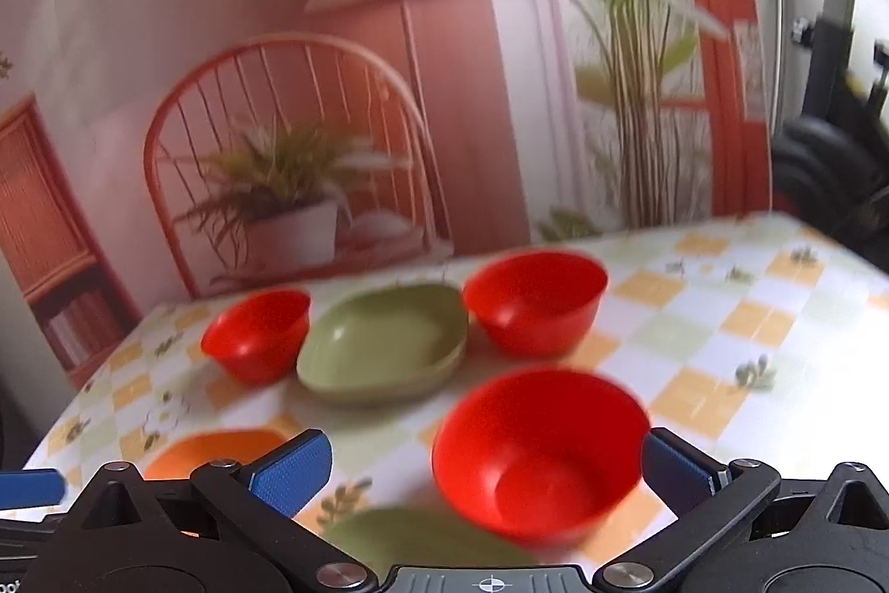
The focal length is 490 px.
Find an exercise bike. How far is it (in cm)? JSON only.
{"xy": [843, 175], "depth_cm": 59.0}
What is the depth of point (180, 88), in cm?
49.7
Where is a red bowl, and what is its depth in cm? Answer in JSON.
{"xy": [535, 302], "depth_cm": 45.5}
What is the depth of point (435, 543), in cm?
25.0
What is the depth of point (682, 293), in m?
0.44
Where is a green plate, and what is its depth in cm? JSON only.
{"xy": [394, 344], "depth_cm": 45.4}
